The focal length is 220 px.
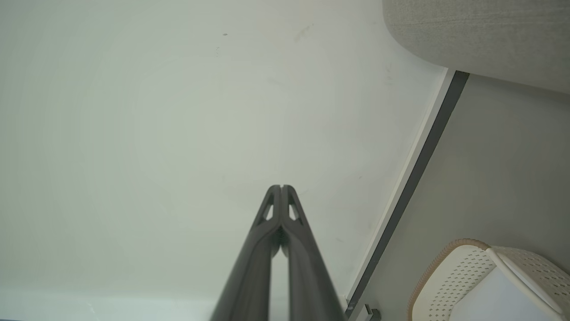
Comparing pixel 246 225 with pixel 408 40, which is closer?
pixel 408 40

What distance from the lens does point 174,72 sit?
48.4 cm

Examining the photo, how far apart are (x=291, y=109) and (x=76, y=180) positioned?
0.647 metres

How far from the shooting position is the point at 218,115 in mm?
543

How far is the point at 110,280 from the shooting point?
84.2 cm

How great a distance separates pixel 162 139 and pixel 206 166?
13.0 cm

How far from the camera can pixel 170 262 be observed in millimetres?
813

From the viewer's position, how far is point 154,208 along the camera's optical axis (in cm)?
67.8

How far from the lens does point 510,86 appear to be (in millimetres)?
422

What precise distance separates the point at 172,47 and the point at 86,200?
1.767 feet

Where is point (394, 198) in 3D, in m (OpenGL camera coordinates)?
(0.361, -0.068, -0.706)

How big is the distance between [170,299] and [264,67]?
1.019 meters

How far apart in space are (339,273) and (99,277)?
38.46 inches

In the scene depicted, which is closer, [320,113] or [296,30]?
[296,30]

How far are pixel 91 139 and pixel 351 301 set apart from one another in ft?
3.818

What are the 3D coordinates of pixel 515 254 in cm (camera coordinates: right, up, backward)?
(37.1, -12.4, -32.2)

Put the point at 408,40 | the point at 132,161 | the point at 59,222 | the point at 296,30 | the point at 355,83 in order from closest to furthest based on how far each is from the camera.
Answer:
1. the point at 408,40
2. the point at 296,30
3. the point at 355,83
4. the point at 132,161
5. the point at 59,222

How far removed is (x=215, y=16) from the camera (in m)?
0.434

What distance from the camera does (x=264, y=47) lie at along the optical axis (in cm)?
47.0

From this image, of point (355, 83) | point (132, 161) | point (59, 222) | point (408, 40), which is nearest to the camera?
point (408, 40)

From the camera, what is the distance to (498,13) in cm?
16.0

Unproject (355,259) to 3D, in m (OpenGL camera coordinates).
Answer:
(0.290, -0.333, -0.874)
